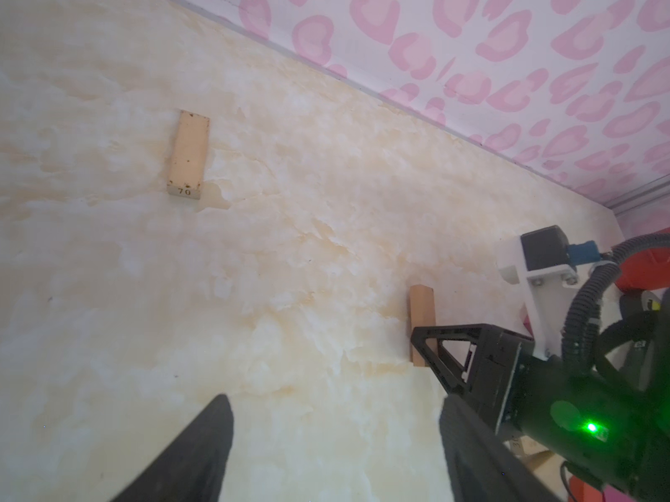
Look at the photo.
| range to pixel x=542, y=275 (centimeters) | 19.0 |
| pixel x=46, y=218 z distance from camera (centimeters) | 19.7 |
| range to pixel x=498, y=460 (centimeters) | 6.5 |
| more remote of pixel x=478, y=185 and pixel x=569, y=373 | pixel x=478, y=185 |
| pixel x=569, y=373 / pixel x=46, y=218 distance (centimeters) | 34.6 |
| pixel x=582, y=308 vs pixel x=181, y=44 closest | pixel x=582, y=308 |
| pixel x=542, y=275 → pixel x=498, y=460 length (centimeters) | 16.5 |
